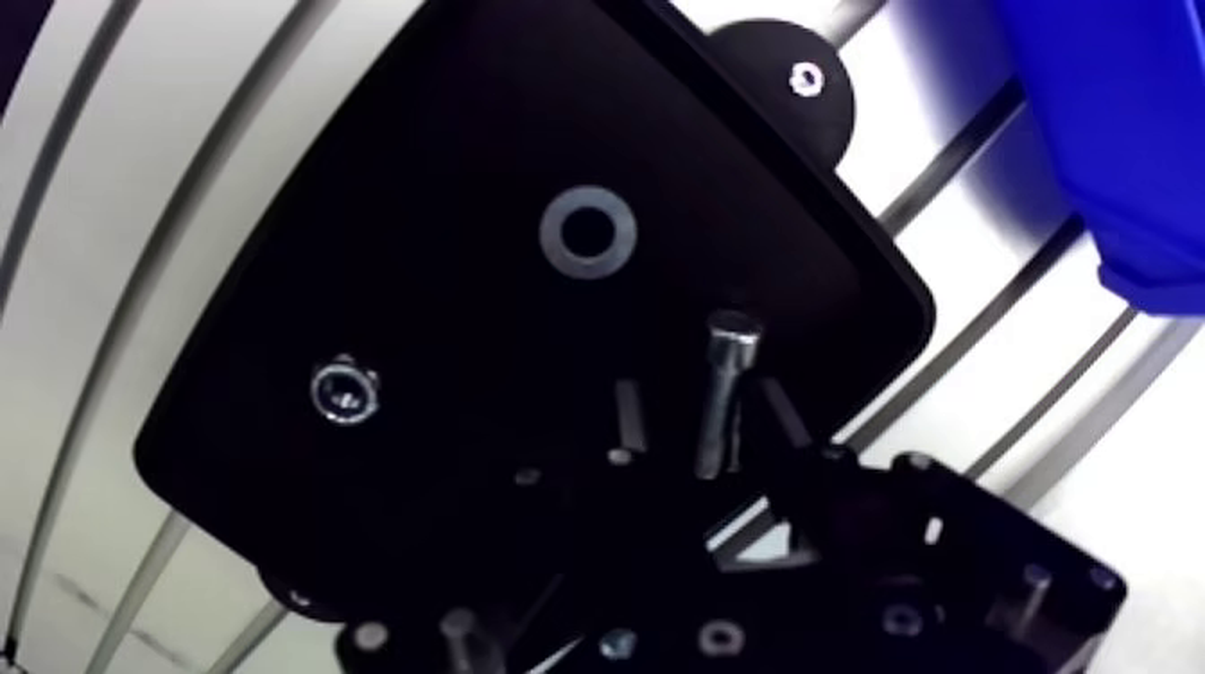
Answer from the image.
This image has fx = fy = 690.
To get rid of the part of the blue bin located at (1130, 142) with a single half-width crop, which side should I cut away, left or right?
Answer: right
If the right half of the photo were blacked out, could you still see the part of the blue bin located at (1130, 142)?
Answer: no
Moving sideways at a steady speed, the black tray located at (415, 233) would exit the picture quickest by heading which way, left or right?
Answer: left
Moving from the screw located at (800, 83) to the small nut located at (341, 389), does the horizontal pixel coordinate increase?
Answer: no
A graduated filter darkens the photo progressively toward its bottom edge. Which of the flat washer located at (554, 233) or the screw located at (800, 83) gets darkened more?
Answer: the flat washer
